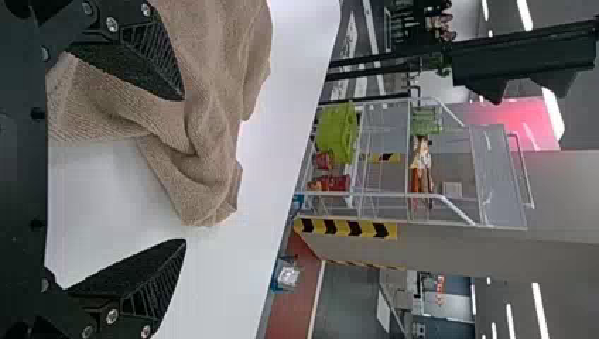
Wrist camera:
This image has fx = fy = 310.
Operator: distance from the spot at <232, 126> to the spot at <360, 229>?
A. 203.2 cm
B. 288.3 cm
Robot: A.
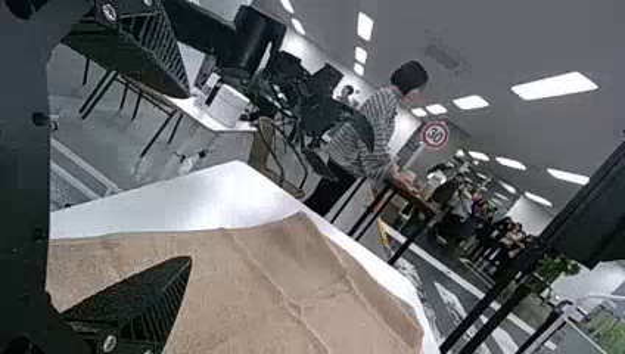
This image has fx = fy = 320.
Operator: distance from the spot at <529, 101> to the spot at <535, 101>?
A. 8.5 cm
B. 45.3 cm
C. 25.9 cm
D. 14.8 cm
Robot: A.
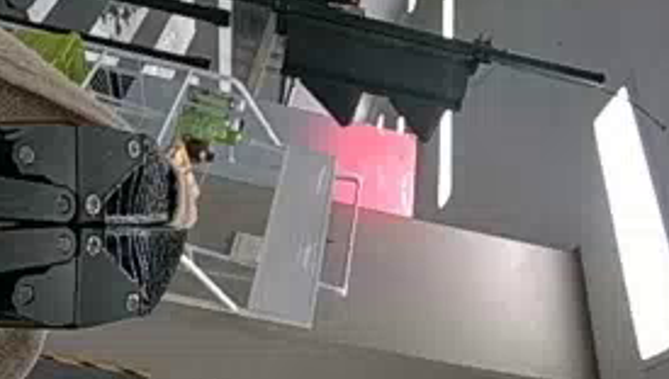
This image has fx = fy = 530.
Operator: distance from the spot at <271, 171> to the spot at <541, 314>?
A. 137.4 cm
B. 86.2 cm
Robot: A.
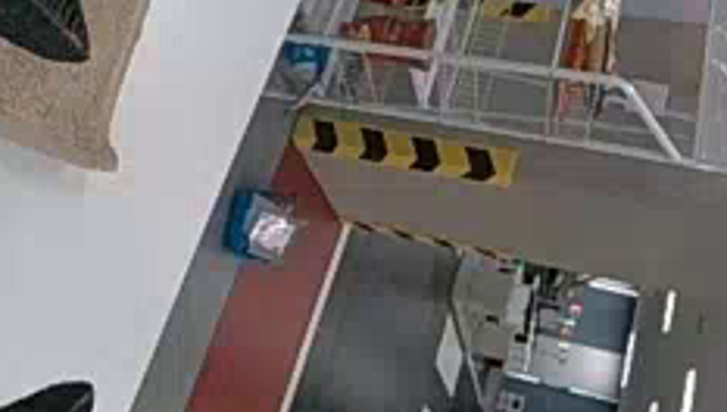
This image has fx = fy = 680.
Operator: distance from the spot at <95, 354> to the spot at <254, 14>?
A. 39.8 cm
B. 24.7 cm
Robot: B.
